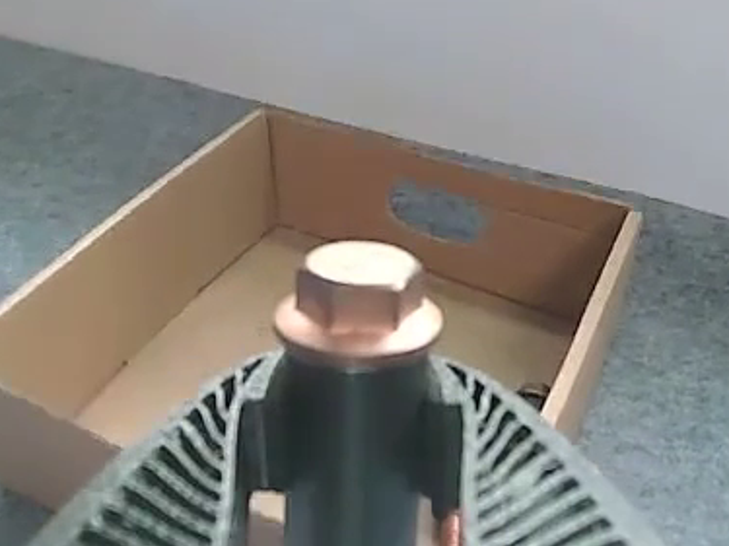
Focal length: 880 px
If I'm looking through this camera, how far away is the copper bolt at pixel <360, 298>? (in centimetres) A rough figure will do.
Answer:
Close to 11 centimetres.
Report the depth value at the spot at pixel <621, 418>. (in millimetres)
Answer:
Depth: 356 millimetres.
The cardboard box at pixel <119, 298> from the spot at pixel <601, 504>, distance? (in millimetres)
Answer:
I'd say 300 millimetres.
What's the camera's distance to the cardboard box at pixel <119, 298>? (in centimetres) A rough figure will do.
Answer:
I'd say 37 centimetres.
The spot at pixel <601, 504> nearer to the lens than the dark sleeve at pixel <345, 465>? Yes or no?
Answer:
yes
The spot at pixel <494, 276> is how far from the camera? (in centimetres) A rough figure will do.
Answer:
Around 41 centimetres.
